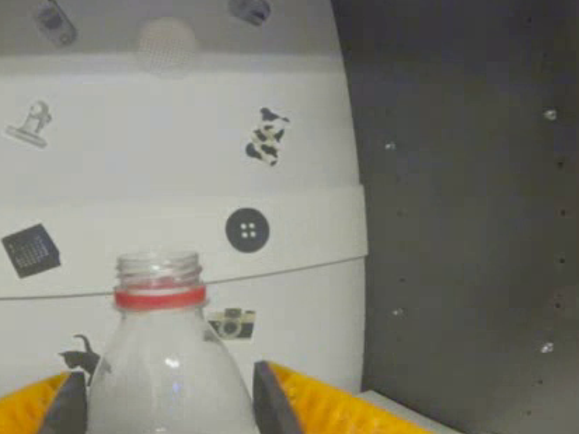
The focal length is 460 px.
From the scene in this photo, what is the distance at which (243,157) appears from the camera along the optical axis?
0.380 m

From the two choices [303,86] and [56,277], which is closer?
[56,277]

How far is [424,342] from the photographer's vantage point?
15.01 inches

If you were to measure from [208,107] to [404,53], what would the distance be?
7.09 inches

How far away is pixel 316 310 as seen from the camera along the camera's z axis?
41.6 cm

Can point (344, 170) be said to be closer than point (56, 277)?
No

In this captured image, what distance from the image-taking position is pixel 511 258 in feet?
0.972

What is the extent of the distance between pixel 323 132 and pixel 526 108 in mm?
200

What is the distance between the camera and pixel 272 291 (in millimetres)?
395

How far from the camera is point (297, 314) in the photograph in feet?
1.335

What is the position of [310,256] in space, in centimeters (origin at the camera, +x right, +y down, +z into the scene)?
(2.0, 4.2, 41.0)

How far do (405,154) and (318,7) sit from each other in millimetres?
197

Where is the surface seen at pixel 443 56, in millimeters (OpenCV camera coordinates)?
(128, -134, 320)

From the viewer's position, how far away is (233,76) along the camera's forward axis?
0.377 m

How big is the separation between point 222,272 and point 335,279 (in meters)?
0.114

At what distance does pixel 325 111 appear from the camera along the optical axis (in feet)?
1.370

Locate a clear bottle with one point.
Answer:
[173, 420]

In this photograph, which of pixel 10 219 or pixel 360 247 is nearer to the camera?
pixel 10 219
